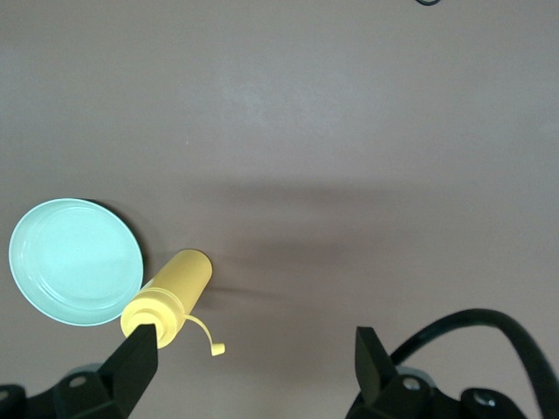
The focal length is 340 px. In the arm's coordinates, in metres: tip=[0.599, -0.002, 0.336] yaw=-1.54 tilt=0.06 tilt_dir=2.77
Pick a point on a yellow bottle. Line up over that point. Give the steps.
Yellow bottle: at (163, 305)
Where the gripper would land: (277, 211)
Gap right in the picture ≈ -0.116 m
Gap up in the picture ≈ -0.069 m
Picture right, in the arm's axes = (cos(yaw), sin(yaw)) = (cos(-1.54), sin(-1.54)) = (0.031, -1.000)
Picture up, in the arm's axes = (-sin(yaw), cos(yaw)) = (1.000, 0.031)
Move = gap right · picture right + gap up · picture up = -0.116 · (0.031, -1.000) + (-0.069) · (1.000, 0.031) = (-0.073, 0.114) m
New position = tip + move = (0.599, -0.002) + (-0.073, 0.114) = (0.526, 0.112) m
Length of the move = √((-0.073)² + 0.114²) = 0.135 m
Lined up to begin with (within 0.02 m)? 0.135 ≥ 0.02, so no
